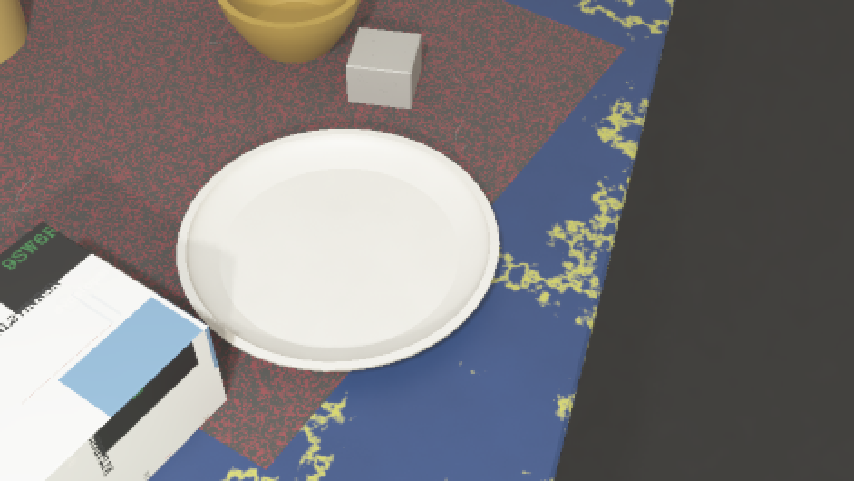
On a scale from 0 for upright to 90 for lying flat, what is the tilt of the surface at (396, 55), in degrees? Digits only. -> 90
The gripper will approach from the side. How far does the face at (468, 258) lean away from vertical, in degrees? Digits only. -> 67
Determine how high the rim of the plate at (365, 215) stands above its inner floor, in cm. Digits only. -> 1.1
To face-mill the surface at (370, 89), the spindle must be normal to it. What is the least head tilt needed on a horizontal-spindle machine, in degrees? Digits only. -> 0
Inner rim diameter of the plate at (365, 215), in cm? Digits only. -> 15.4
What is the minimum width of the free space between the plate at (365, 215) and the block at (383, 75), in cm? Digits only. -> 3.6
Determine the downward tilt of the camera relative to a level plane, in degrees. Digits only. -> 48
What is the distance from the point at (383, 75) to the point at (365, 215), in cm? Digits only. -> 9.2
